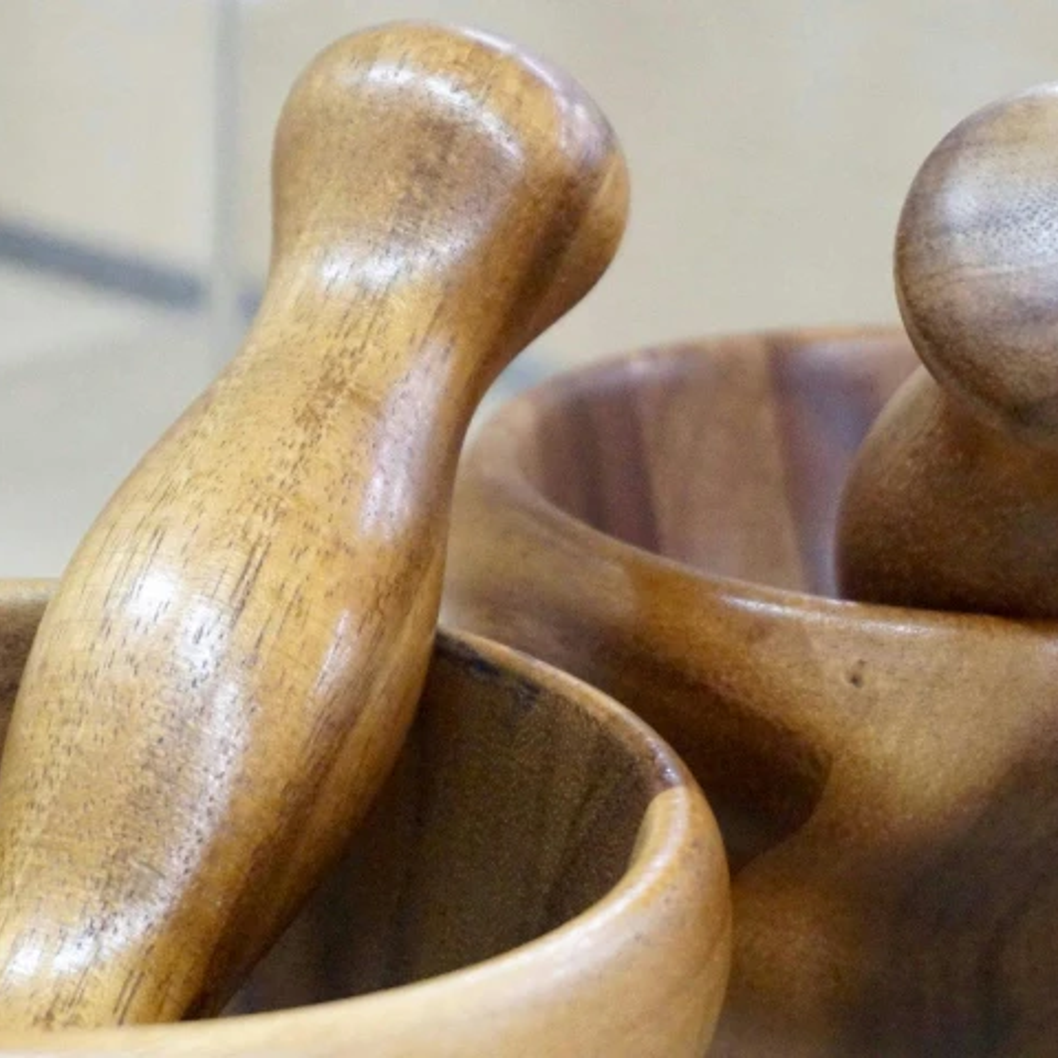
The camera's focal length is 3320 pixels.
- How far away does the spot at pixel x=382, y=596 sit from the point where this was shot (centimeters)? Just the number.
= 38.6
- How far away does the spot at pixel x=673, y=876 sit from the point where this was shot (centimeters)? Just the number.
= 34.4
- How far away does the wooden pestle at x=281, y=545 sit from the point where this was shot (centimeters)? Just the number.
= 38.2
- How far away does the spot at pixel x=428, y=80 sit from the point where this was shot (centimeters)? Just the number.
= 41.0
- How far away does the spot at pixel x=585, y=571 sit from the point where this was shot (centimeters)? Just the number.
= 42.7
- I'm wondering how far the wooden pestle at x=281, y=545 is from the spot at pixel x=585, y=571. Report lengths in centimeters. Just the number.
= 5.8
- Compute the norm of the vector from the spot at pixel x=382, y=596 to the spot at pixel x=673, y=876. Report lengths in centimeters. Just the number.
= 6.0
